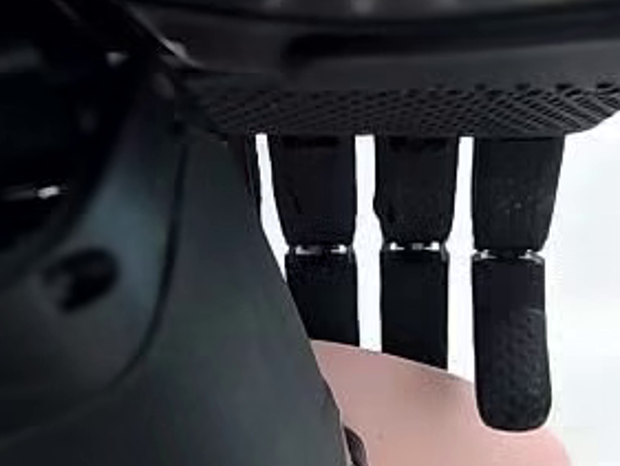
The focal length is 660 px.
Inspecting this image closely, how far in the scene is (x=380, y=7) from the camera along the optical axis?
2.21 inches

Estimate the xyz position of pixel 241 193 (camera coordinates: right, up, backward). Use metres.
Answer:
(-0.007, 0.004, -0.072)

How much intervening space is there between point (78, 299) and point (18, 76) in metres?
0.018

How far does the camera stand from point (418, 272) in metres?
0.152

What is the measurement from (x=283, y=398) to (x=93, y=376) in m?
0.023

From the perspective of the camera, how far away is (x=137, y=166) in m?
0.058

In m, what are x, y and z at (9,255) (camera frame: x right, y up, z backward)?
(-0.021, -0.001, -0.052)

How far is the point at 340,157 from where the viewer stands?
139 millimetres

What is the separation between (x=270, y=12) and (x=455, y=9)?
0.016 meters

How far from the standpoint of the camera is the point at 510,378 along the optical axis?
0.137m

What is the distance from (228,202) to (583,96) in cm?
4.2

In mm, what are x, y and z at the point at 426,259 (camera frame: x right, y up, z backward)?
(27, -6, -152)

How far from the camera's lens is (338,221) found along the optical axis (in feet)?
0.479

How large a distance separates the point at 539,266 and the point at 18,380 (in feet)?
0.354

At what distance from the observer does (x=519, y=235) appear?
0.436ft

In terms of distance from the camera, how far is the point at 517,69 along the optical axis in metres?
0.064

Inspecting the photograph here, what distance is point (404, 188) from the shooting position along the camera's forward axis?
14.6cm
